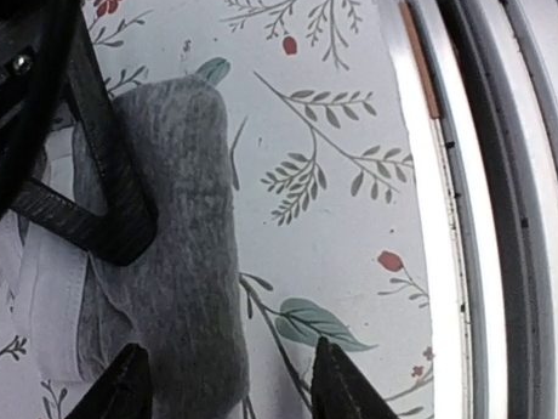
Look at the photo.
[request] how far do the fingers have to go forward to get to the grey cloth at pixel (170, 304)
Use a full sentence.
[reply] Along where the gripper points, the separation between its tips and the grey cloth at pixel (170, 304) is 2.1 centimetres.
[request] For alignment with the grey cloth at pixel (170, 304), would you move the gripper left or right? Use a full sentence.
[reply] In this image, the grey cloth at pixel (170, 304) sits on the gripper's left.
